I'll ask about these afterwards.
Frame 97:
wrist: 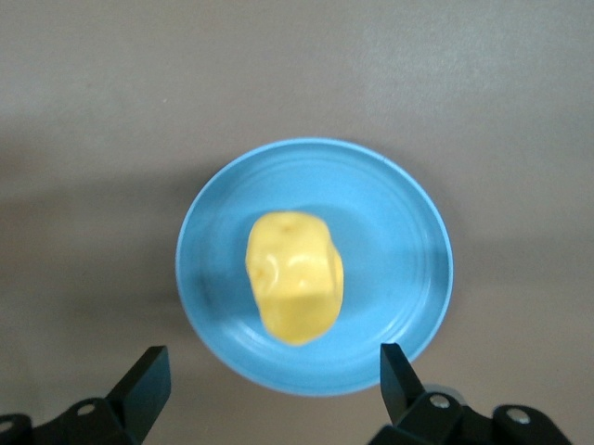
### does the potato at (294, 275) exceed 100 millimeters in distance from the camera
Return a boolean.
true

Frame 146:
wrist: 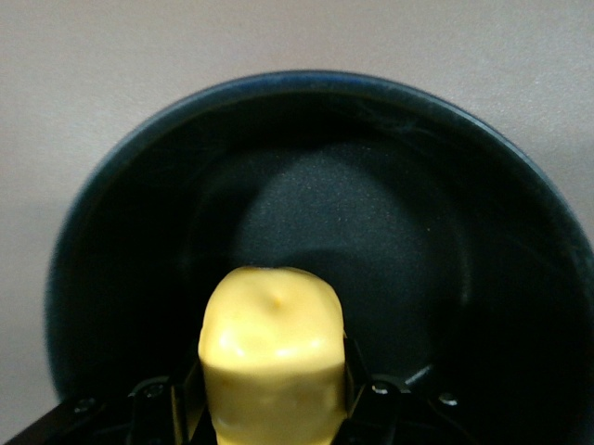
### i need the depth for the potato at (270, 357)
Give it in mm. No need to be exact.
approximately 128 millimeters

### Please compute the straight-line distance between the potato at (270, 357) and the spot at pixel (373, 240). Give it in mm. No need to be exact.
approximately 80 millimeters

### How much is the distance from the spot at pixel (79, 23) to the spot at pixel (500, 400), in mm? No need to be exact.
approximately 268 millimeters

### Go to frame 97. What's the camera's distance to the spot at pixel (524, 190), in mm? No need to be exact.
approximately 256 millimeters

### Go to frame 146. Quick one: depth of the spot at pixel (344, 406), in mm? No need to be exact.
approximately 137 millimeters

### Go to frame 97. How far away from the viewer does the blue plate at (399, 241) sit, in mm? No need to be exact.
approximately 265 millimeters

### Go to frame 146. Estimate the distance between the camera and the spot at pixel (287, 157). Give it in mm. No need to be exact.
approximately 178 millimeters

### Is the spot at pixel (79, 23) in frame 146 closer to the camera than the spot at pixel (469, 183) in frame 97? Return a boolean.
true

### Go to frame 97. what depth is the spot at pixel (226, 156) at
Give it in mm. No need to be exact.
approximately 270 millimeters

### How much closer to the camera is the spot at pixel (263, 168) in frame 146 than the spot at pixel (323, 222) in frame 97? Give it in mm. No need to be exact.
85 millimeters

